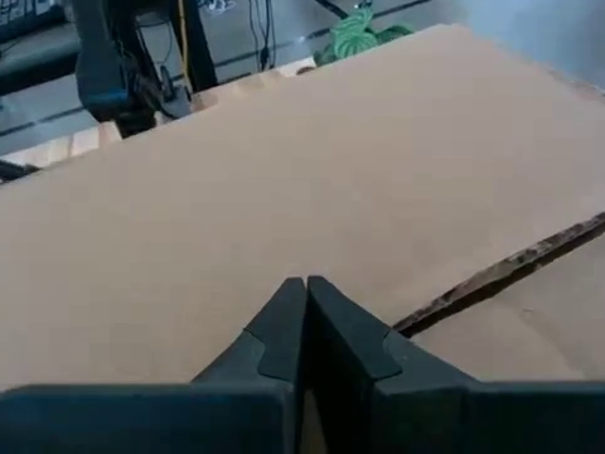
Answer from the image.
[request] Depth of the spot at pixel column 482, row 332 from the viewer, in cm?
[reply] ~12.0 cm.
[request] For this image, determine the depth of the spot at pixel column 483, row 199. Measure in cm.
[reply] ~14.7 cm.
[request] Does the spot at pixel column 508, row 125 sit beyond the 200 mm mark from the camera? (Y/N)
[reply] N.
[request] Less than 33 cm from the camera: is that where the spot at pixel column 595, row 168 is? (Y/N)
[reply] Y.
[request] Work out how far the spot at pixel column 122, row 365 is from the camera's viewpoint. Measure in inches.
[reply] ~4.8 in.
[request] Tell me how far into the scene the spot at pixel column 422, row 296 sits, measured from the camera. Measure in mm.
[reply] ~123 mm.
